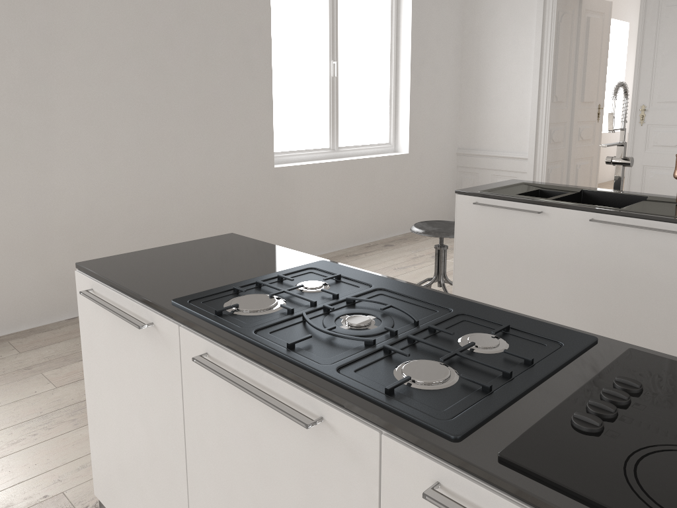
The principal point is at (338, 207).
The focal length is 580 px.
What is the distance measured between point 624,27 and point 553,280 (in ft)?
27.6

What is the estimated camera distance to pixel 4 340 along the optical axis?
339 centimetres

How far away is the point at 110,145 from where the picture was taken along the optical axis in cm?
380

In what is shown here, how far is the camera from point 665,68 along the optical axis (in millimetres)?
5498

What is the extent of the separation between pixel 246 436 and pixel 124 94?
123 inches

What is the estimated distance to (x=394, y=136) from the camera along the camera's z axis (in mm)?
6062

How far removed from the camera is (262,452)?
3.82 feet

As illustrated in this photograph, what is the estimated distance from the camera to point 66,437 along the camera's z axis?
242cm

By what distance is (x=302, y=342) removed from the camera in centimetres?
120

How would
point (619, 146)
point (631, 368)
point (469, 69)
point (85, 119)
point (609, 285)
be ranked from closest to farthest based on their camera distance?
point (631, 368)
point (609, 285)
point (619, 146)
point (85, 119)
point (469, 69)

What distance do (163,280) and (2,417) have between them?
157cm

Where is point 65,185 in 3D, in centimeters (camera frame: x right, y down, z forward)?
(-170, -13, 363)

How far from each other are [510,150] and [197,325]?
535 centimetres

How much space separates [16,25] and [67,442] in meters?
2.32

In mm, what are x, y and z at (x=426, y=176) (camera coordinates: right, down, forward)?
(943, -323, 6245)

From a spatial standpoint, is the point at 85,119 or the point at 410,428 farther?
the point at 85,119

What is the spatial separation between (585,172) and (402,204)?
2.17 metres

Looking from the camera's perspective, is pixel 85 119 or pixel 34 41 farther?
pixel 85 119

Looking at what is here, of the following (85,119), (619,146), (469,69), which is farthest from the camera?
(469,69)

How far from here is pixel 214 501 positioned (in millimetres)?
1335

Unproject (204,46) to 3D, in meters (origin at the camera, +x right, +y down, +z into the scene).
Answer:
(-0.96, -1.15, 4.19)

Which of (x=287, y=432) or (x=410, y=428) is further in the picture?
(x=287, y=432)

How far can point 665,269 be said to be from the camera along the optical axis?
8.15 ft
